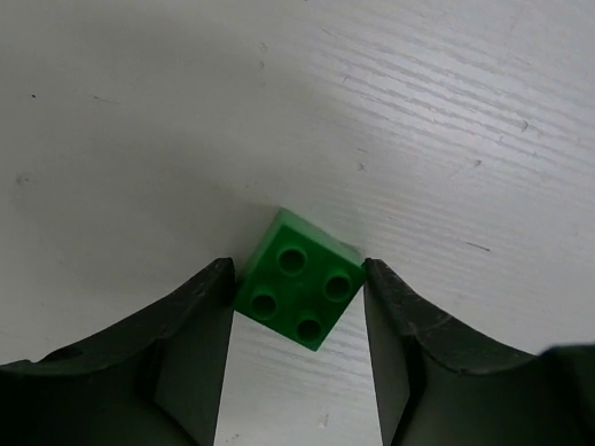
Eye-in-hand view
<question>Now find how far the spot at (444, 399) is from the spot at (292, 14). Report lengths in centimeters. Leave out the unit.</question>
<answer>11.5</answer>
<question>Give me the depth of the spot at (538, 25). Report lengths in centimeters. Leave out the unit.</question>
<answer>13.8</answer>
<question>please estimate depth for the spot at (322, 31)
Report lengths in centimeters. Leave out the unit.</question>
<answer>13.4</answer>
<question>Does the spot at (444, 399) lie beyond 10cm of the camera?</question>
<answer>No.</answer>
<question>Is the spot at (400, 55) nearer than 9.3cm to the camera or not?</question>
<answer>No.</answer>
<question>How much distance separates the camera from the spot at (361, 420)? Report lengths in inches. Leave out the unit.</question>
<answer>6.8</answer>
